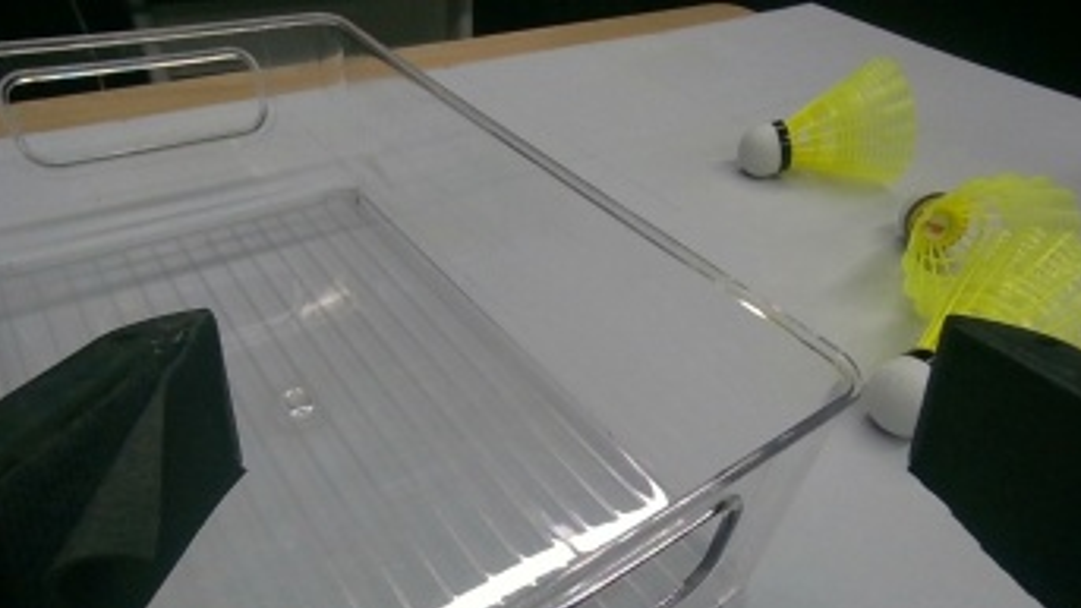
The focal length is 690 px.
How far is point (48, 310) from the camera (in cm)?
24.5
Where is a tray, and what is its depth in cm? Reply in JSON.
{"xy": [534, 404], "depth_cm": 23.2}
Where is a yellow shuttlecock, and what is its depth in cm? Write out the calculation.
Position in the image: (849, 133)
Edge pixels: (811, 102), (855, 178)
Size in the image = √((855 - 811)² + (178 - 102)²) = 88 px
Real size ≈ 4.7 cm
Depth = focal length × real size / size in the image = 690 × 4.7 / 88 = 36.9 cm
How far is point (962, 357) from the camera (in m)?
0.08
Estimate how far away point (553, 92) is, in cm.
44.3
